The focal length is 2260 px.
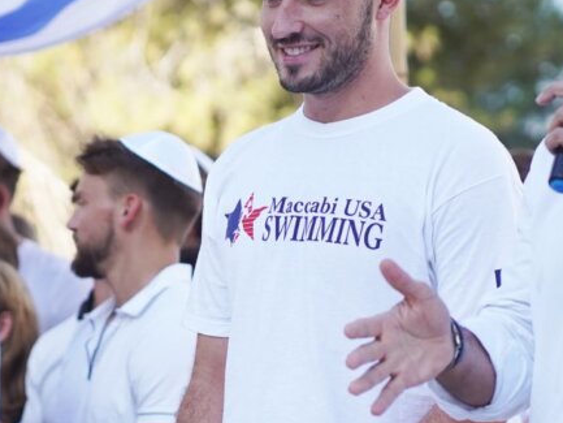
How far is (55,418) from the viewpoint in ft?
18.3

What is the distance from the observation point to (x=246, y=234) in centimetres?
391

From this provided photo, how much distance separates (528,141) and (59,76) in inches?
186

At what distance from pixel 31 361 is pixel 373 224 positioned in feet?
7.17

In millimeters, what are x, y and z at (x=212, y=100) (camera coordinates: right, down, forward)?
(-587, -942, 19330)

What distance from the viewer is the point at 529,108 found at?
21.4 meters

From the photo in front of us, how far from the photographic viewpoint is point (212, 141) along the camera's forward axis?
1949cm

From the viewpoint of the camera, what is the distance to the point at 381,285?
377 cm

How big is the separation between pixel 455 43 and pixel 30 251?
14209 mm

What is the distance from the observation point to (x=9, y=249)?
256 inches

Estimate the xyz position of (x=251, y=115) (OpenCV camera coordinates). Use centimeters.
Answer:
(-25, -82, 1929)

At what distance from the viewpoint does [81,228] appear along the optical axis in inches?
214

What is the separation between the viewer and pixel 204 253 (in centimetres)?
406

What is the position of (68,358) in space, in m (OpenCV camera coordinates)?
(-0.52, 0.36, 5.52)

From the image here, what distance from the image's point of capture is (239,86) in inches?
783
